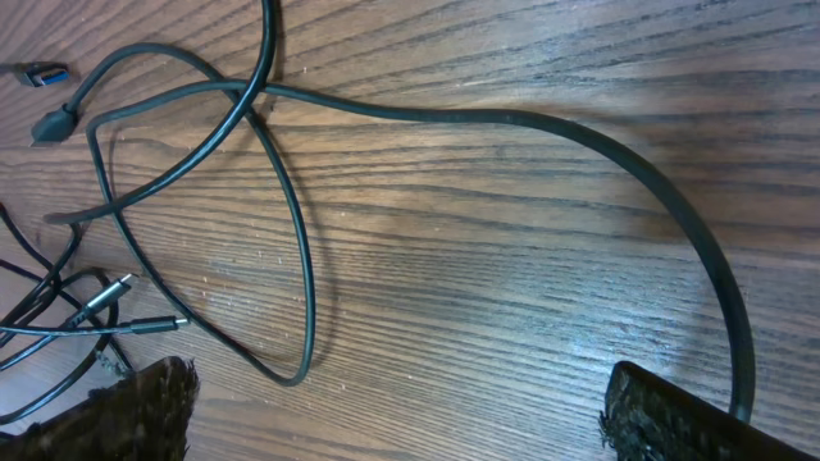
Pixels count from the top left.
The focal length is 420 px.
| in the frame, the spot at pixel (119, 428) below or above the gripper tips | below |
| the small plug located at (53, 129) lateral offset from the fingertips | left by 20.7 cm |
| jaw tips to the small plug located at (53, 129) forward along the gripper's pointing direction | 16.8 cm |
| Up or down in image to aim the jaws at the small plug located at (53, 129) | up |
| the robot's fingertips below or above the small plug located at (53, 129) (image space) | below |
